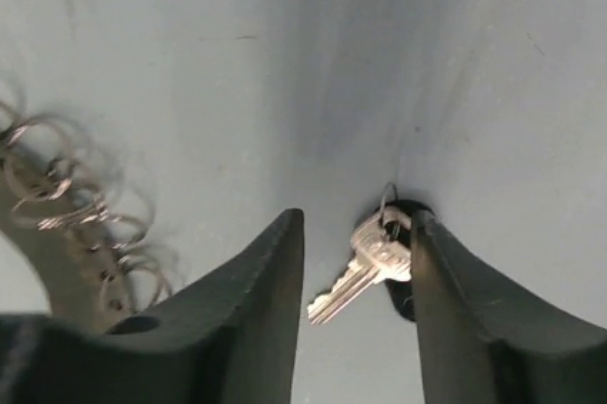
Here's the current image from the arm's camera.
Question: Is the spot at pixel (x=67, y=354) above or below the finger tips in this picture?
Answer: The spot at pixel (x=67, y=354) appears below the finger tips in the picture.

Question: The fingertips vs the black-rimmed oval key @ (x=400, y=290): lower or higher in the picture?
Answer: The fingertips are higher in the picture.

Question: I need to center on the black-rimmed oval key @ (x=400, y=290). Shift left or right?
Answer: To grasp the black-rimmed oval key @ (x=400, y=290), the jaws have to slide right.

